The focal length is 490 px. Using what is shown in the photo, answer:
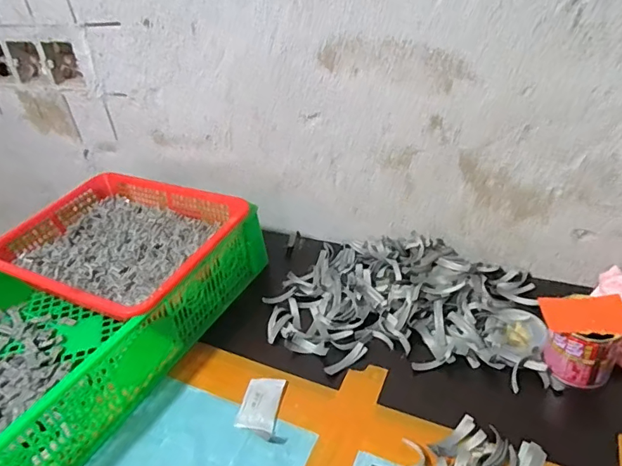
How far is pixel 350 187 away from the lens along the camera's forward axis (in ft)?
2.271

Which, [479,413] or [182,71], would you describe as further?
[182,71]

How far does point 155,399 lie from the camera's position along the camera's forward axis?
1.771 feet

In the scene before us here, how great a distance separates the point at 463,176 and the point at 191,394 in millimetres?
413

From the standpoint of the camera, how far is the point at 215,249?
2.011ft

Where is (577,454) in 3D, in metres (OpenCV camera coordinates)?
(0.288, 0.239, 0.523)

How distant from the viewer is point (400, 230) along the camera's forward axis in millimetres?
695

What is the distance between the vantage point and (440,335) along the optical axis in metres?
0.557

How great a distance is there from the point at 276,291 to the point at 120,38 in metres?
0.440

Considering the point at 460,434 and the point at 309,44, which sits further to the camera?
the point at 309,44

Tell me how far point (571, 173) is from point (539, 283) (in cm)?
16.0

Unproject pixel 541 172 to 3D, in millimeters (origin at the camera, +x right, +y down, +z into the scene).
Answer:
(269, -71, 566)

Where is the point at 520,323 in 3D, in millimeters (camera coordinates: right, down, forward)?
(242, 105, 559)

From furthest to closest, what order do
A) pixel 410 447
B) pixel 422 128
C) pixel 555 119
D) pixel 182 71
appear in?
pixel 182 71
pixel 422 128
pixel 555 119
pixel 410 447

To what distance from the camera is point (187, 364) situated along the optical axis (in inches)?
22.57

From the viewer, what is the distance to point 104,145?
87.1 cm

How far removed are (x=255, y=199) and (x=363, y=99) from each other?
0.824 feet

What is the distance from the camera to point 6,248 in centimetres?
65.5

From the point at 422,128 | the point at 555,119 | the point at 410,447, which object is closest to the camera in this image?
the point at 410,447

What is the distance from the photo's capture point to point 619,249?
1.885ft

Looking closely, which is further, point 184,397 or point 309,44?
point 309,44

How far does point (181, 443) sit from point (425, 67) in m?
0.483

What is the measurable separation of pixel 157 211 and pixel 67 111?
11.87 inches
